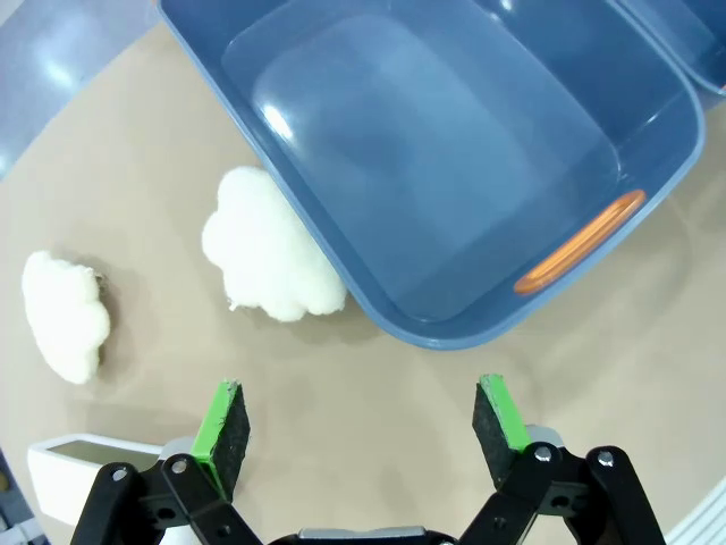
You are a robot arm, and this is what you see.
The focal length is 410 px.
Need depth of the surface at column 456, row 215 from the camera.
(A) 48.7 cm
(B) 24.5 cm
(B) 24.5 cm
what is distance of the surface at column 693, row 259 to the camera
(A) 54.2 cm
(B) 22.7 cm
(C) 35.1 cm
(B) 22.7 cm
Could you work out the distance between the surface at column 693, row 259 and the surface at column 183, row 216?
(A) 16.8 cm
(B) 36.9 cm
(B) 36.9 cm
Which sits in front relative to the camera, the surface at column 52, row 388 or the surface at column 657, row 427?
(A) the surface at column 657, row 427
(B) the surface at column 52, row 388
(A) the surface at column 657, row 427
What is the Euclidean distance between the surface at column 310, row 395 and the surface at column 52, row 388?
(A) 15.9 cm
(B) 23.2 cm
(B) 23.2 cm
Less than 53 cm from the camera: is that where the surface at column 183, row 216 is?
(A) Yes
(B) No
(A) Yes
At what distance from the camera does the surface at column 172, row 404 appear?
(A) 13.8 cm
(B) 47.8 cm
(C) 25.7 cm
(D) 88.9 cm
(C) 25.7 cm
